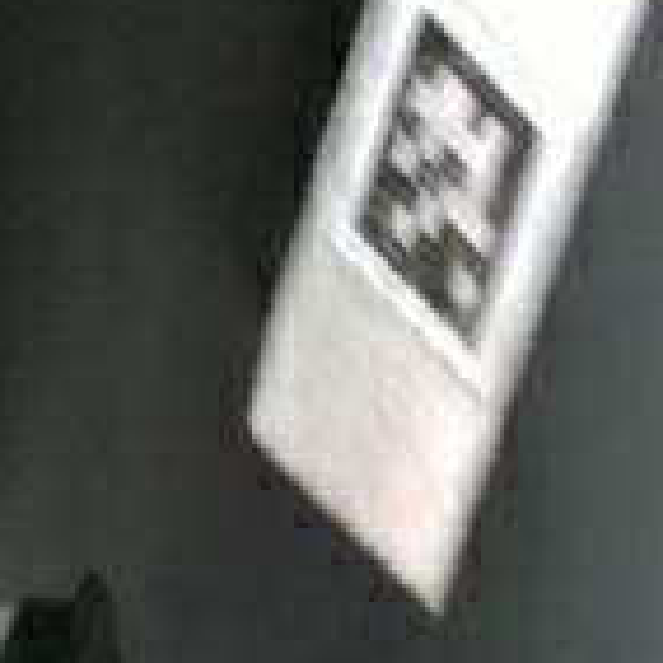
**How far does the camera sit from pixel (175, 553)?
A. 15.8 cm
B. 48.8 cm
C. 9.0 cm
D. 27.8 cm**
A

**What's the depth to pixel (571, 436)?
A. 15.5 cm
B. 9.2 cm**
A

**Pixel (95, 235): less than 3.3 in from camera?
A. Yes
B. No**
B

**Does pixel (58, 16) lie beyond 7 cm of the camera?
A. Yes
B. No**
A

